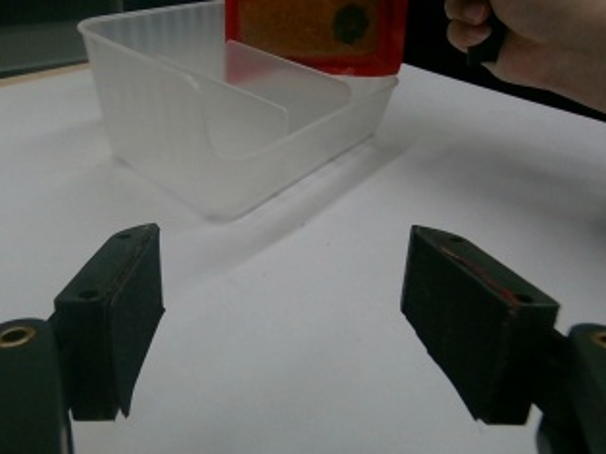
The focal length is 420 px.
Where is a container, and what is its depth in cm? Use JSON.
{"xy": [229, 120], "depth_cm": 28.8}
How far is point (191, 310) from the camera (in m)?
0.21
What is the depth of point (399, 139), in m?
0.39
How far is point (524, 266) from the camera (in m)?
0.27
